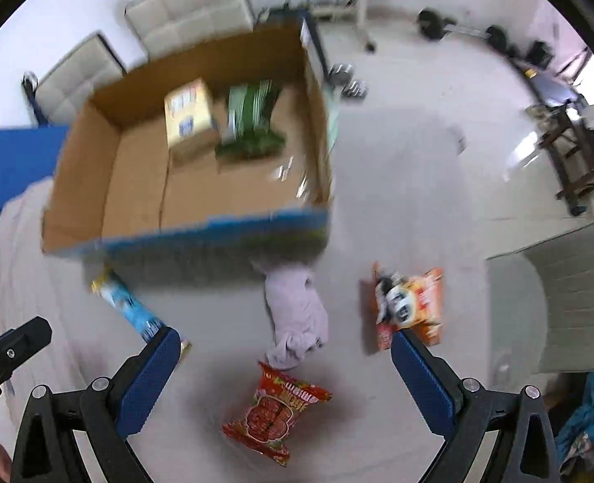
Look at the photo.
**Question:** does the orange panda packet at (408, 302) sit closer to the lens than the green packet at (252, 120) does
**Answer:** yes

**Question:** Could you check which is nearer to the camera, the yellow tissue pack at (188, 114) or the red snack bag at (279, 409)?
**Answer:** The nearer one is the red snack bag.

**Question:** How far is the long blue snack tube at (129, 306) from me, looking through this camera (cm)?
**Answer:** Around 24.8 cm.

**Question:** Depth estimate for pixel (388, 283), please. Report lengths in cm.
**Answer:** It's 21.3 cm away.

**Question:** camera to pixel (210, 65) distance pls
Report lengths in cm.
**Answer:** Pixel (210, 65) sits about 25.3 cm away.

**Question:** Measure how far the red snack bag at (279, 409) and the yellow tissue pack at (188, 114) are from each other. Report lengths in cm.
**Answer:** It's about 34.6 cm.

